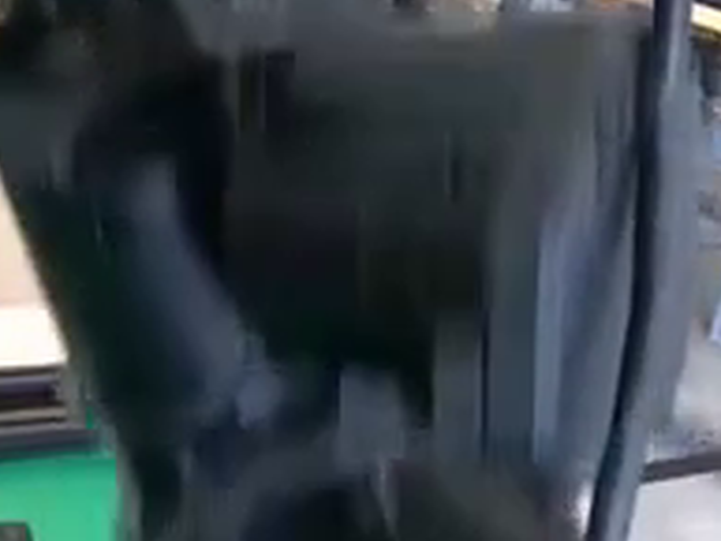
Prompt: How far is point 494,46 from where the picture was taken? [centimeters]
Response: 19.4

Prompt: Say the depth of point 166,102. [centimeters]
Response: 21.4

Prompt: Depth-wise, how much farther is point 5,251 than point 263,87? [centimeters]
Response: 287.6

Prompt: In the actual world, point 494,46 is how far from point 267,180? [centimeters]
Response: 4.3

Prompt: Need depth of point 614,121 from the camera. [centimeters]
Response: 19.1

Prompt: Depth to point 267,180, please. [centimeters]
Response: 20.6

Prompt: How far away from the viewer does point 334,248 sit? [centimeters]
Response: 19.9

